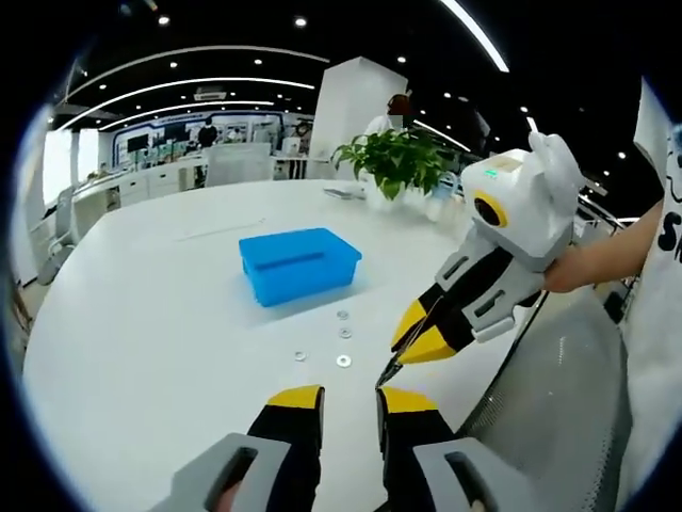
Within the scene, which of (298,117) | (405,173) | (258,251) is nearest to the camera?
(258,251)

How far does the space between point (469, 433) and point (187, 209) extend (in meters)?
0.855

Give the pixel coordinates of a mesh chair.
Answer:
(554,396)

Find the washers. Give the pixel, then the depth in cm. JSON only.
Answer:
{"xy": [343, 362], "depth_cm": 24.2}

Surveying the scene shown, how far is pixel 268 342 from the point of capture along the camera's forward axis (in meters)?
0.243

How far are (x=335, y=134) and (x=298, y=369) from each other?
10.315 ft

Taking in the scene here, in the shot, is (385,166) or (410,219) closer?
(385,166)

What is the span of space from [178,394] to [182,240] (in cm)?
38.3

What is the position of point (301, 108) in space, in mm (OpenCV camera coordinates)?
(-1210, -3864, 4022)

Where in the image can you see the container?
(299, 264)

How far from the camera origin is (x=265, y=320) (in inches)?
10.74

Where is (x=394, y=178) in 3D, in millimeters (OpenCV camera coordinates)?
(136, -324, 690)

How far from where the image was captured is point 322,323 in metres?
0.287

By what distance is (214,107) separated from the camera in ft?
10.149

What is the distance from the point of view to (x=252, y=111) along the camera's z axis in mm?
3600

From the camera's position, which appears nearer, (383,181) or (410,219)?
(383,181)

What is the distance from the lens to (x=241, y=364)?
21.0cm

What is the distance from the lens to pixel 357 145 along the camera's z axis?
710 mm

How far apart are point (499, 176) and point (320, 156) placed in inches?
131.89

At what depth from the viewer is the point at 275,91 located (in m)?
3.512
